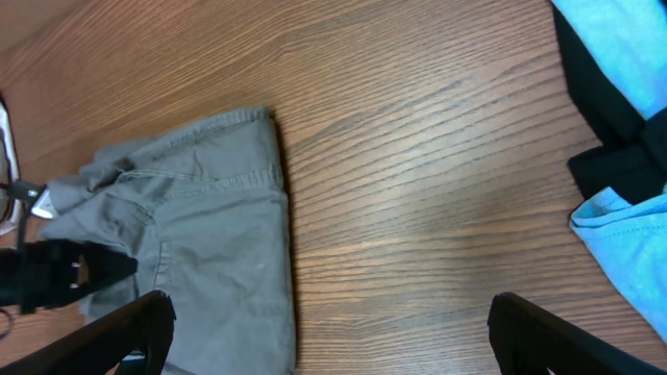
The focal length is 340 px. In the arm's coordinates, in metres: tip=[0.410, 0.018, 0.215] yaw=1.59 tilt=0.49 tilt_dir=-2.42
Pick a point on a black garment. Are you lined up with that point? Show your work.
Black garment: at (623, 166)
Spot straight below the gripper: (412, 211)
Error right in the picture: about 0.142 m
Error up in the picture: about 0.043 m
Picture right, in the arm's axes = (cos(yaw), sin(yaw)) = (cos(1.59), sin(1.59)) = (-0.019, 1.000)
Picture up, in the arm's axes = (-sin(yaw), cos(yaw)) = (-1.000, -0.019)
Move = error right * picture right + error up * picture up = 0.142 * (-0.019, 1.000) + 0.043 * (-1.000, -0.019) = (-0.046, 0.141) m
New position = tip + move = (0.410, 0.018) + (-0.046, 0.141) = (0.364, 0.159) m
Distance to move = sqrt((-0.046)^2 + 0.141^2) = 0.148 m
Lined up (within 0.02 m)? 0.148 >= 0.02, so no
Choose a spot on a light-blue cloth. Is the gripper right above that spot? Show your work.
Light-blue cloth: at (619, 26)
Spot straight below the gripper: (412, 211)
Error right in the picture: about 0.142 m
Error up in the picture: about 0.142 m
Picture right, in the arm's axes = (cos(yaw), sin(yaw)) = (cos(1.59), sin(1.59)) = (-0.019, 1.000)
Picture up, in the arm's axes = (-sin(yaw), cos(yaw)) = (-1.000, -0.019)
Move = error right * picture right + error up * picture up = 0.142 * (-0.019, 1.000) + 0.142 * (-1.000, -0.019) = (-0.145, 0.139) m
New position = tip + move = (0.410, 0.018) + (-0.145, 0.139) = (0.265, 0.157) m
Distance to move = sqrt((-0.145)^2 + 0.139^2) = 0.201 m
Lined up (within 0.02 m)? 0.201 >= 0.02, so no
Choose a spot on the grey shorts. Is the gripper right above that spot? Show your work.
Grey shorts: at (177, 198)
Spot straight below the gripper: (412, 211)
Error right in the picture: about -0.257 m
Error up in the picture: about 0.003 m
Picture right, in the arm's axes = (cos(yaw), sin(yaw)) = (cos(1.59), sin(1.59)) = (-0.019, 1.000)
Picture up, in the arm's axes = (-sin(yaw), cos(yaw)) = (-1.000, -0.019)
Move = error right * picture right + error up * picture up = -0.257 * (-0.019, 1.000) + 0.003 * (-1.000, -0.019) = (0.002, -0.257) m
New position = tip + move = (0.410, 0.018) + (0.002, -0.257) = (0.412, -0.239) m
Distance to move = sqrt(0.002^2 + (-0.257)^2) = 0.257 m
Lined up (within 0.02 m)? 0.257 >= 0.02, so no
